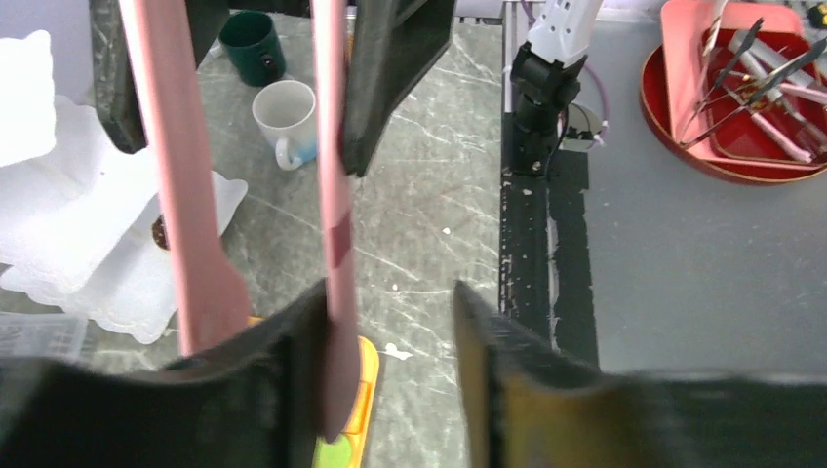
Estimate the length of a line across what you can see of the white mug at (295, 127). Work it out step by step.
Physical span ≈ 11.9 cm
Edge pixels: (273, 83), (311, 160)
Apparent span = √((311 − 273)² + (160 − 83)²) = 86 px
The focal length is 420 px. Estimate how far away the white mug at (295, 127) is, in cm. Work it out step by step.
Depth = focal length × physical span ÷ apparent span = 420 × 11.9 ÷ 86 = 58.1 cm
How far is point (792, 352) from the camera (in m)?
0.50
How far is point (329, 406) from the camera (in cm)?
12.7
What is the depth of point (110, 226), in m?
0.44
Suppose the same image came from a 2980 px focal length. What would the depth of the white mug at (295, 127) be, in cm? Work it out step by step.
Depth = focal length × physical span ÷ apparent span = 2980 × 11.9 ÷ 86 = 412.3 cm
